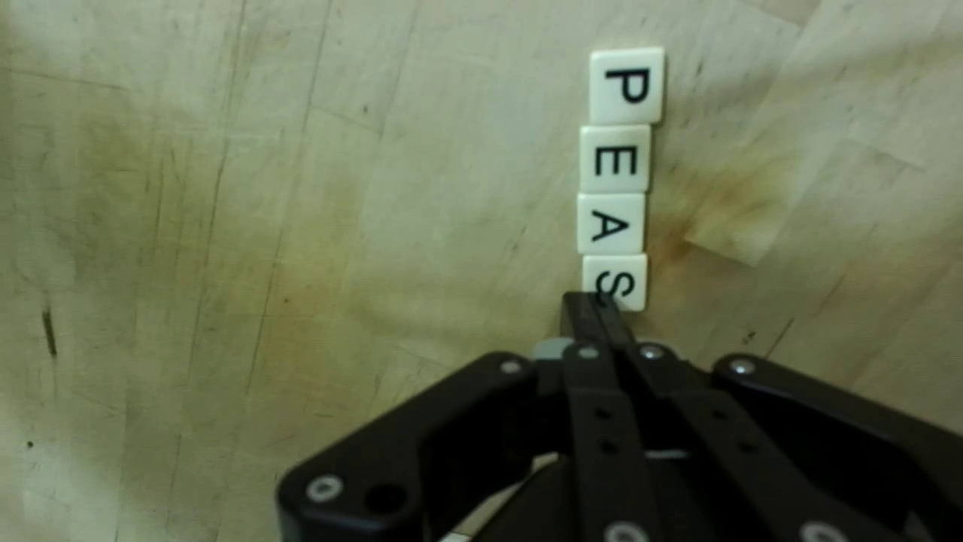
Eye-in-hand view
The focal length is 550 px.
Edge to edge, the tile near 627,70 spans 2cm.
